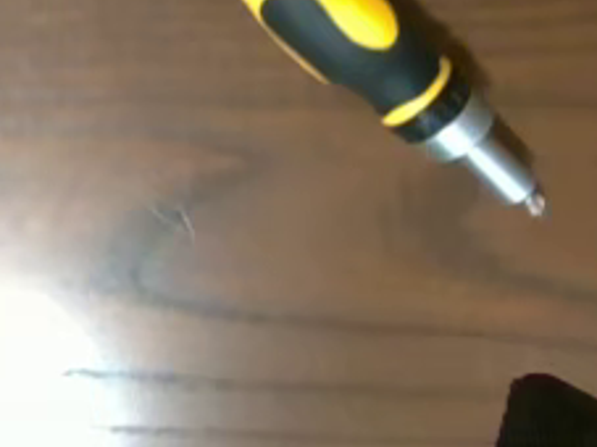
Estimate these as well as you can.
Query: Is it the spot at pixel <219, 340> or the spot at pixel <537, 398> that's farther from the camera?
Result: My answer is the spot at pixel <219, 340>.
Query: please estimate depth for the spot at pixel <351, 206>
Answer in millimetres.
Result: Somewhere near 274 mm.
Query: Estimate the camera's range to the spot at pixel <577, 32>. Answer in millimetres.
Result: Looks like 273 mm.
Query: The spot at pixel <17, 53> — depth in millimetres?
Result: Approximately 245 mm.
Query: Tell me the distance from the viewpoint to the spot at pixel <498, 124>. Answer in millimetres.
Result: The camera is 275 mm from the spot at pixel <498, 124>.
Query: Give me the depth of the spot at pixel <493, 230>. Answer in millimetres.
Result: Around 284 mm.
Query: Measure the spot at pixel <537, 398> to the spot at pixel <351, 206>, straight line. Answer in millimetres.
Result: Somewhere around 176 mm.
